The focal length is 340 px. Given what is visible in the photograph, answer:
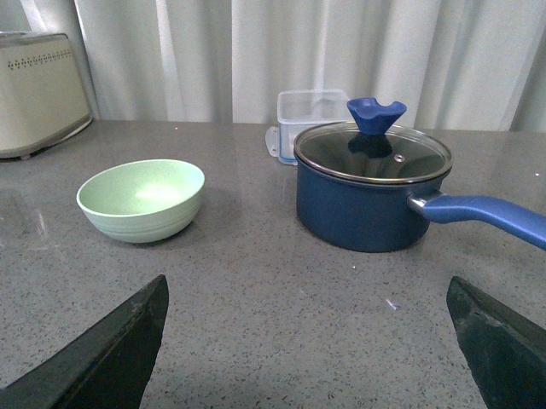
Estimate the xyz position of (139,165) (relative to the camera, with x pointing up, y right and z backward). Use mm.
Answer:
(53, -165, -417)

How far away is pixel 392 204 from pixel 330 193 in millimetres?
59

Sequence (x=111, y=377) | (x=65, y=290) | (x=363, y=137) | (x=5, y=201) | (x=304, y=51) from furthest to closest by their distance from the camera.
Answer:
(x=304, y=51) > (x=5, y=201) > (x=363, y=137) > (x=65, y=290) > (x=111, y=377)

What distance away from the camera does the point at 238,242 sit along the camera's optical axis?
0.374 metres

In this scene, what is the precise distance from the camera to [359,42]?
658 mm

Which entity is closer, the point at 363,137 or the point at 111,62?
the point at 363,137

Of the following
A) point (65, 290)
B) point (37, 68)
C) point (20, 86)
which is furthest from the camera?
point (37, 68)

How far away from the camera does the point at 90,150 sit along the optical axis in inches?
24.14

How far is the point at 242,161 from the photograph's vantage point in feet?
1.867

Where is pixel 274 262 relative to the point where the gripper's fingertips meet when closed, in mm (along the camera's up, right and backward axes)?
(-32, -7, -246)

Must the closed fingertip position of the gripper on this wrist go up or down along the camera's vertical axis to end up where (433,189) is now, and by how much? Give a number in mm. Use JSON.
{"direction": "up", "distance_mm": 41}

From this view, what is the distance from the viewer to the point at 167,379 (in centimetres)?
23.7

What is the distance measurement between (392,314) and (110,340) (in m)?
0.263

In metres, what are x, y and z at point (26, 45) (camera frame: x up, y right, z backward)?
(0.268, -0.404, -0.552)

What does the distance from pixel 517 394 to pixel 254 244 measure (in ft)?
1.007

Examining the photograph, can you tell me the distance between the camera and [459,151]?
0.611 metres

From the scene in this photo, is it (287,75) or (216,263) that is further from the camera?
(287,75)

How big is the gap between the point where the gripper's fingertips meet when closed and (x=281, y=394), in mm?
164

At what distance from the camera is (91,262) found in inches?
13.60

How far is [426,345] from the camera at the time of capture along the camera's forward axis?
26.1cm

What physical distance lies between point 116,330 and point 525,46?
2.699 ft

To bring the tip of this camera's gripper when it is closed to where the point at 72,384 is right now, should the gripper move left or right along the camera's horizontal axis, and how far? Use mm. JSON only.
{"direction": "left", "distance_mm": 44}

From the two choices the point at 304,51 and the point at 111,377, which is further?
the point at 304,51

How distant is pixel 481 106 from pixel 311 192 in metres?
0.555

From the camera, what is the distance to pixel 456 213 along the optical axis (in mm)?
279

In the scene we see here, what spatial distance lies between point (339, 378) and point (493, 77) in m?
0.695

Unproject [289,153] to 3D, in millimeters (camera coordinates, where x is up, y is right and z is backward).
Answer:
(91, 27, -561)
